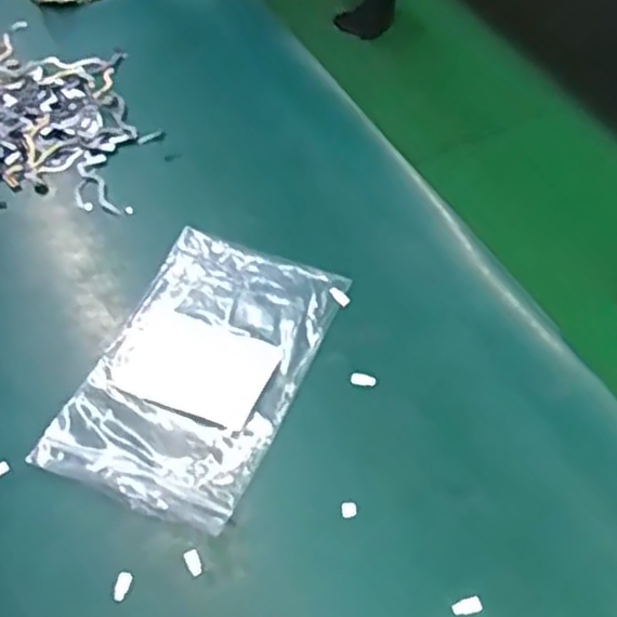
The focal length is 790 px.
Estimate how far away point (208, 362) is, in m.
0.386
